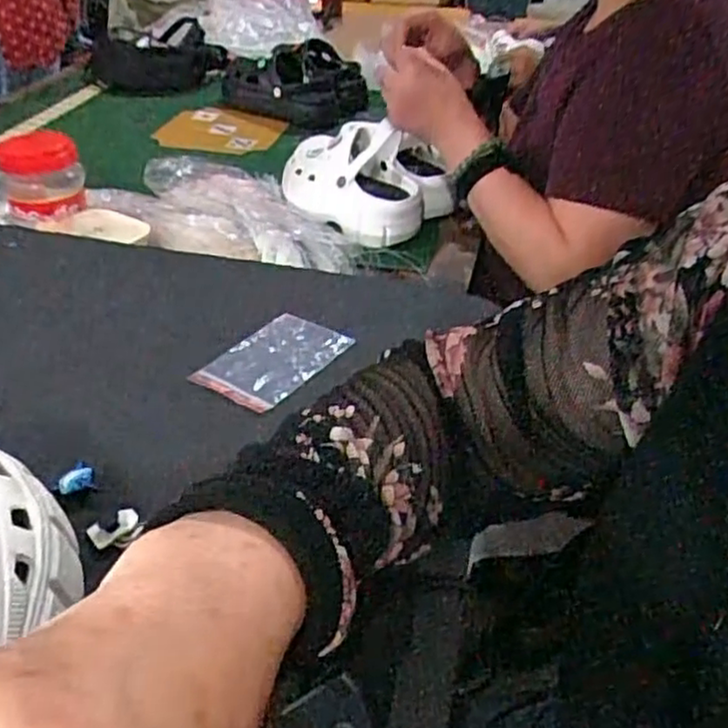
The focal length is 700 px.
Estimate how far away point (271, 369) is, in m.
0.520
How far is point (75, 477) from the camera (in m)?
0.401
